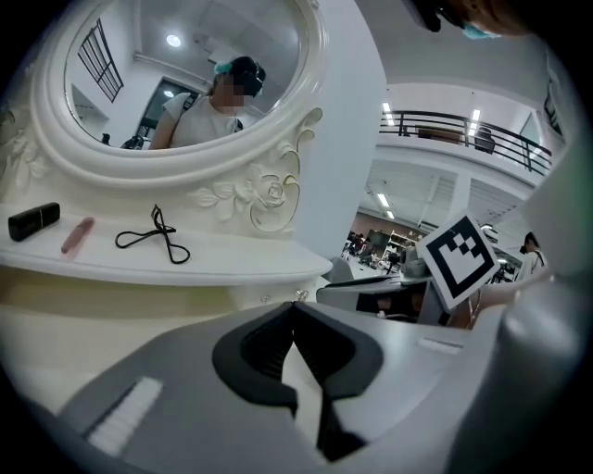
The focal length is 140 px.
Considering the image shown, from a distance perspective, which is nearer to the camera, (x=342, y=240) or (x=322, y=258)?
(x=322, y=258)

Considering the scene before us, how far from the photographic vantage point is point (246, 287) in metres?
0.17

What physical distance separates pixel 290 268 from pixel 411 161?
2.97 metres

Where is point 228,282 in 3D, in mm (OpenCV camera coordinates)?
(-67, 48, 129)

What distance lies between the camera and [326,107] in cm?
31.3

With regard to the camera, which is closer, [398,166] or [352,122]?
[352,122]

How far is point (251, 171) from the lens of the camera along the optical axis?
8.85 inches

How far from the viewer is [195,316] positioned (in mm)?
148

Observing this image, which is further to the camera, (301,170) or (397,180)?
(397,180)

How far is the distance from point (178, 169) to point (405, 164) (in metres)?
3.13

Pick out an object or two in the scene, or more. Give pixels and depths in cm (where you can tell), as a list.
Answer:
- oval mirror [184,83]
- knob [299,294]: 23.8 cm

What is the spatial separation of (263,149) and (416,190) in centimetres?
402.7

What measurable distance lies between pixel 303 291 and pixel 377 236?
15.320 ft

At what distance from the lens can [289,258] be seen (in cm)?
23.9

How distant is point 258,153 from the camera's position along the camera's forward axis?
0.21 metres

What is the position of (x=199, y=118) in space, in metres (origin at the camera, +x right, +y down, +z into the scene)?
(-0.153, -0.188, 0.159)

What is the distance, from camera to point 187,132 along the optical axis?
15.5cm

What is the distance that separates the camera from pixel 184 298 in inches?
6.44
